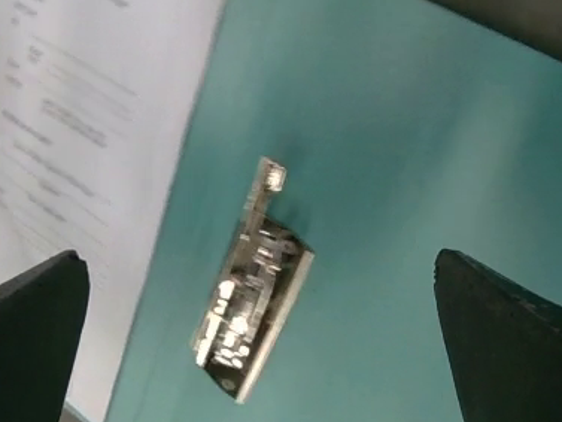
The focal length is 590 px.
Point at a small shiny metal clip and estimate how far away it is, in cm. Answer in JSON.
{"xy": [267, 261], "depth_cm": 24.7}
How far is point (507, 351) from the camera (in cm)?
10.7
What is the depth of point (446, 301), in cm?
14.3
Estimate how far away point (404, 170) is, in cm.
21.3
